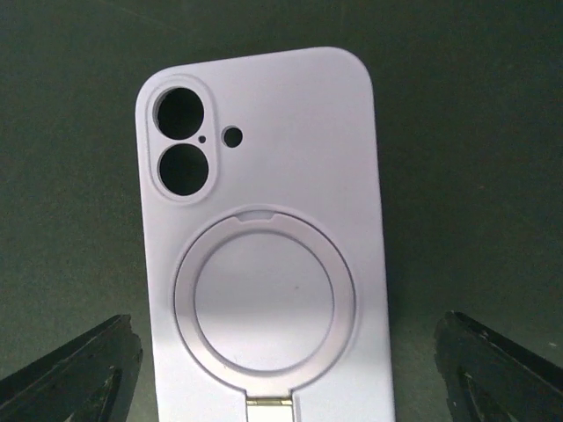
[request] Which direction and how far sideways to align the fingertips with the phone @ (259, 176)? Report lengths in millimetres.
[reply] left: 9
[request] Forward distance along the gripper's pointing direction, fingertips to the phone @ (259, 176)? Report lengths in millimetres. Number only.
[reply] 30
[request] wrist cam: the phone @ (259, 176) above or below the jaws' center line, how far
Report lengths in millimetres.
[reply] up: 35
